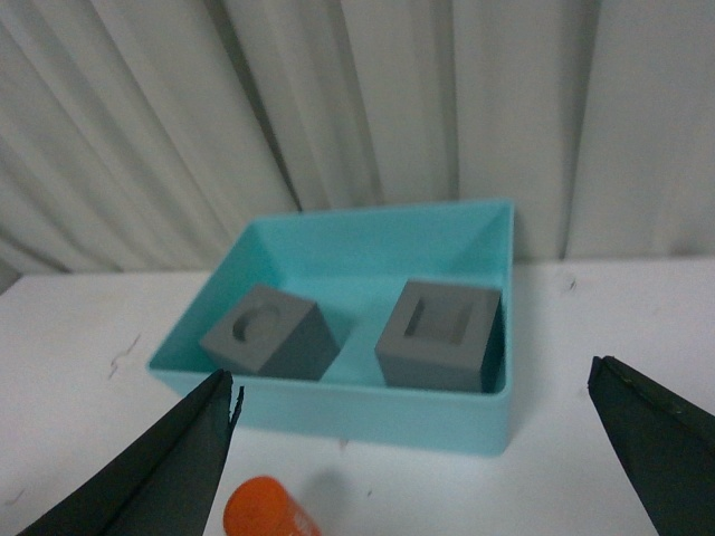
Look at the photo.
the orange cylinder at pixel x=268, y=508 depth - 30.4 cm.
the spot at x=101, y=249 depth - 71.5 cm.
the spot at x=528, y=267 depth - 51.6 cm.
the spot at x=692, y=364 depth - 38.4 cm.
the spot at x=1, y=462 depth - 52.0 cm.
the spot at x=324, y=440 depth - 42.1 cm.
